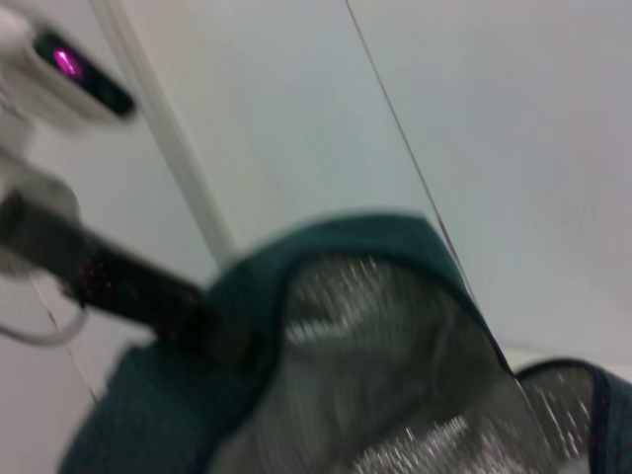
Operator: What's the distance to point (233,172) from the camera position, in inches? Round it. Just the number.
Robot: 43
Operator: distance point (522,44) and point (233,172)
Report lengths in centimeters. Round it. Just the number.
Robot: 72
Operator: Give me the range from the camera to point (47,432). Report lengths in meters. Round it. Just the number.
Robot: 1.32
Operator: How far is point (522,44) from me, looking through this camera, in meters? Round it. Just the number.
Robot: 0.45
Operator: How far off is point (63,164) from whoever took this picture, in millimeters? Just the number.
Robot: 1314
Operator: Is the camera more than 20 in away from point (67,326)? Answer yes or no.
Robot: yes
